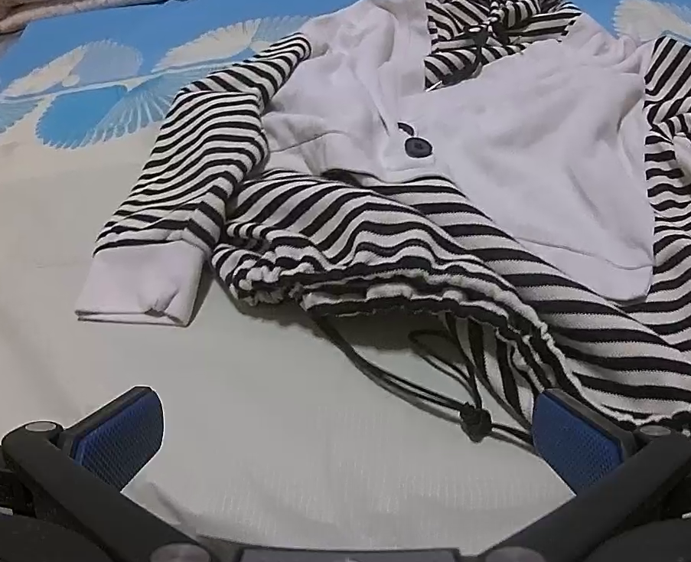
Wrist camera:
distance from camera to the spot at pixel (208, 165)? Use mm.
429 mm
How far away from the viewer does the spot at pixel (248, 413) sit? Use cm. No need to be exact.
32 cm
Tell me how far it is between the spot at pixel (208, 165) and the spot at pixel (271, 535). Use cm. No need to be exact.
28 cm
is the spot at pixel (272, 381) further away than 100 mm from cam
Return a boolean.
true
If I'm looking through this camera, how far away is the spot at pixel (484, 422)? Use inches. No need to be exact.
11 in
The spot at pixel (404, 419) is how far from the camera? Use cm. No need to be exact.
30 cm
